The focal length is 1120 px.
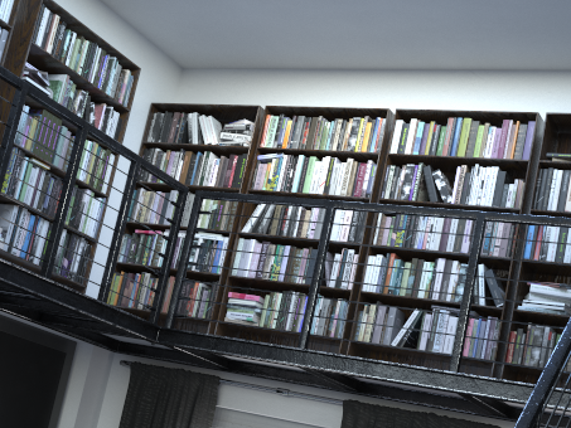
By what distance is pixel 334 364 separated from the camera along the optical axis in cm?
583

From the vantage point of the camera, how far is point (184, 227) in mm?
7263

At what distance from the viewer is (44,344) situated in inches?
277

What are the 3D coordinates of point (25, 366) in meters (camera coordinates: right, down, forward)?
(-1.63, 0.96, 6.90)

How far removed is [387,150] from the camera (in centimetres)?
681

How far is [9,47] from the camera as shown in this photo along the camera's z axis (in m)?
6.18

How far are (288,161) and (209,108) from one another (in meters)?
0.78

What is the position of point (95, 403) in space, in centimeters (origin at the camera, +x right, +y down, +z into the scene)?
(-128, 127, 739)

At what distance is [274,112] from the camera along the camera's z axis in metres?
7.36

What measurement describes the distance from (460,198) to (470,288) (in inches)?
40.0

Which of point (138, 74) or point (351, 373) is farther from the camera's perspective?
point (138, 74)

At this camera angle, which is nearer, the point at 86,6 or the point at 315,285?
the point at 315,285

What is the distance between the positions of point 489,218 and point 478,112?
1.12 metres

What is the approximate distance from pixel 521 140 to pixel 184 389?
8.47 ft

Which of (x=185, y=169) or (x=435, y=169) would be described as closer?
(x=435, y=169)

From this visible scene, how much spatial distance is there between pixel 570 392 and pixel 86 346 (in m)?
3.36

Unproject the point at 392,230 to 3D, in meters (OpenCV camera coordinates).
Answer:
(0.63, 0.10, 6.67)

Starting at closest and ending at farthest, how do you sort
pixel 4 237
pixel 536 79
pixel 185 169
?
1. pixel 4 237
2. pixel 536 79
3. pixel 185 169

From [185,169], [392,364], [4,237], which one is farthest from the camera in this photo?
[185,169]

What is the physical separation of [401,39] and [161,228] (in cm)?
199

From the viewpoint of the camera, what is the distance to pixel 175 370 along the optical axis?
7.17 metres

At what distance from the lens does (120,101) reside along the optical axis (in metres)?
6.94

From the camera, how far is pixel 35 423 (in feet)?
23.1
